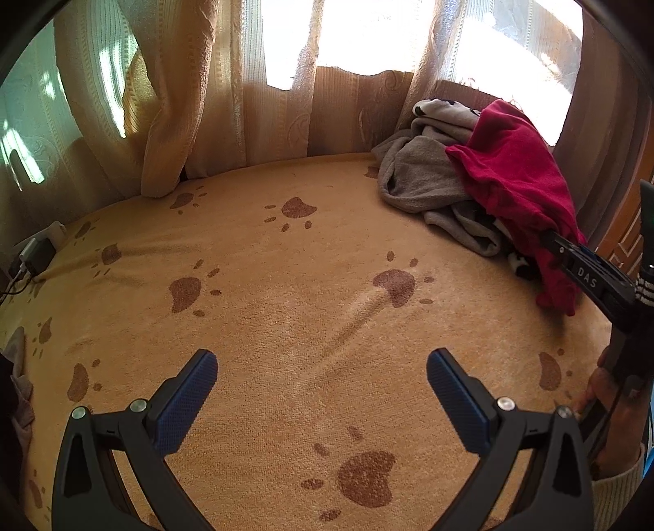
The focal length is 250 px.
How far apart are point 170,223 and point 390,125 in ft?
1.219

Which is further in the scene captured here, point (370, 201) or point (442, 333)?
point (370, 201)

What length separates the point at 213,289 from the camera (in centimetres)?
21.8

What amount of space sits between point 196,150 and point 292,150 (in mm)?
151

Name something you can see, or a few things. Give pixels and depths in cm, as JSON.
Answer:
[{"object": "tan paw-print blanket", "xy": [286, 327], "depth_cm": 19.3}]

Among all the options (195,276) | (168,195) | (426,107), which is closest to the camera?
(195,276)

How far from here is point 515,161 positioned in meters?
0.199

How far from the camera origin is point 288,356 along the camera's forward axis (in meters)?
0.178

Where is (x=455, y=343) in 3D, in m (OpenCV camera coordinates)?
(0.110, 0.053, 0.181)

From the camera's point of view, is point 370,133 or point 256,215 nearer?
point 256,215

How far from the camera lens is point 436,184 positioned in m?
0.268

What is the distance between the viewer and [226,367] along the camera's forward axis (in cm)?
17.0

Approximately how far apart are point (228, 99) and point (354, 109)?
0.187 m

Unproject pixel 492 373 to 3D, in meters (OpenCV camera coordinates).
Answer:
(0.140, 0.078, 0.160)

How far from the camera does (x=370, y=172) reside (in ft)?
1.177

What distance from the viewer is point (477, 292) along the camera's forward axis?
0.212 metres

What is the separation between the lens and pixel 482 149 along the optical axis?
0.771 ft

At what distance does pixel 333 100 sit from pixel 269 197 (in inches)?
7.09
